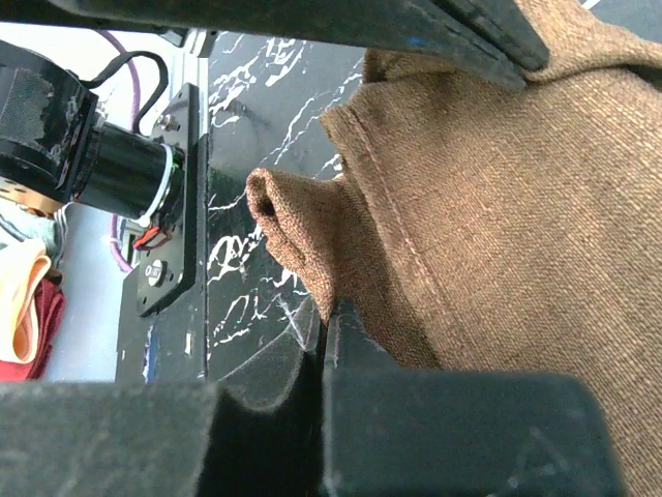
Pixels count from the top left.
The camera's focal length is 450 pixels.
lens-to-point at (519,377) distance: 3.4 cm
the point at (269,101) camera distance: 28.4 cm
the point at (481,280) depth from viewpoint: 12.8 cm
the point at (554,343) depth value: 11.1 cm
